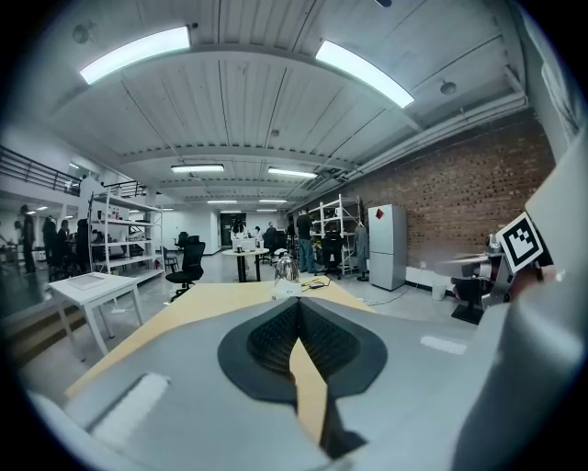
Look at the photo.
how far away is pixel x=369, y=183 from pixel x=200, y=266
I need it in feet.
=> approx 13.3 feet
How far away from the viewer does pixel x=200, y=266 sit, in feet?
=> About 7.2 feet from the camera.
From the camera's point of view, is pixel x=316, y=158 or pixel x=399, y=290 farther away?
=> I think pixel x=316, y=158.
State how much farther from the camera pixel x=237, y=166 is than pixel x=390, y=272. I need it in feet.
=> Looks like 3.8 feet.
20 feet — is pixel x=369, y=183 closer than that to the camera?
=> Yes.
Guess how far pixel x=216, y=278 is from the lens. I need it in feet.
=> Its depth is about 10.2 feet.
